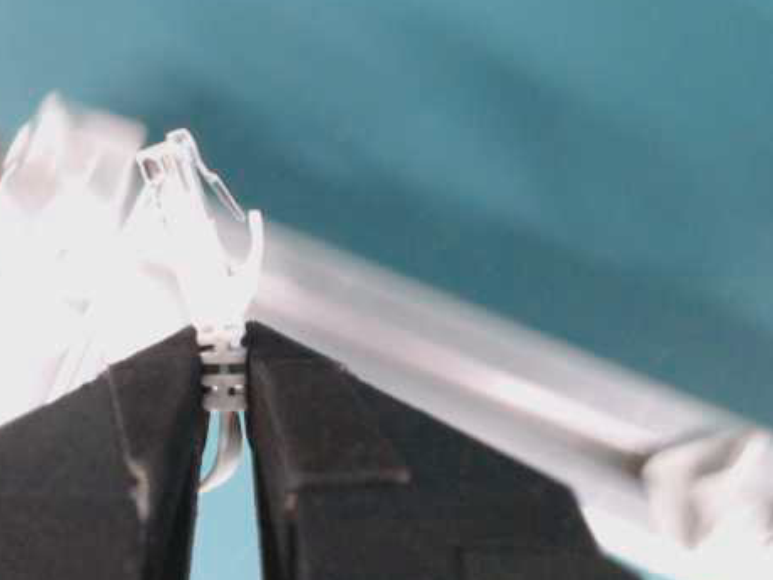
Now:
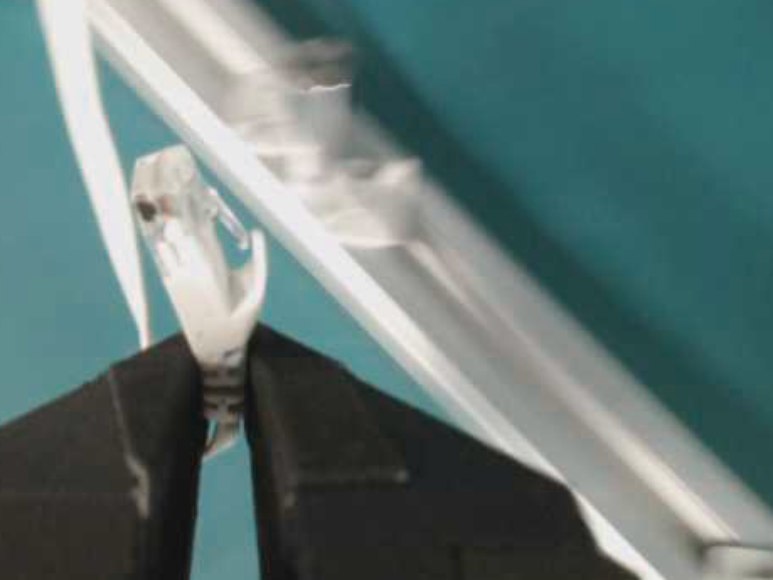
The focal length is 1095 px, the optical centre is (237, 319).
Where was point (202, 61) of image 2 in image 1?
[590, 453]
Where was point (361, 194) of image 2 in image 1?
out of view
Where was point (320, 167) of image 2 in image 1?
out of view
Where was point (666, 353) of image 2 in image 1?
out of view
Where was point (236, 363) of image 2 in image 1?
moved
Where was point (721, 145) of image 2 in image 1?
out of view
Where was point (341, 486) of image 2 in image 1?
on the gripper
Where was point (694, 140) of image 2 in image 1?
out of view
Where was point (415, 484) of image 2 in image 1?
on the gripper
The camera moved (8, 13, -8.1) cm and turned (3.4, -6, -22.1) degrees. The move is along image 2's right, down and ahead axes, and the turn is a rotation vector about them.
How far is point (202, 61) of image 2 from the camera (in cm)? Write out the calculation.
Same point in image 1: (590, 453)
Lens distortion: small
Without the rotation = (590, 453) rotated by (-3.4, 6, 22.1) degrees = (630, 677)
Shift in y = 677 - 61 = 616 px
Pixels from centre = 677 - 319 = 358 px
Depth = (focal length * move down - pixels from centre * move ahead) / shift = (1095 * 13 - 358 * (-8.1)) / 616 = (14235 - (-2899.8)) / 616 = 17134.8 / 616 = 27.8 cm
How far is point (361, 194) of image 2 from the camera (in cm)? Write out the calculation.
Same point in image 1: out of view, so can't triangulate
Estimated depth: about 25.8 cm
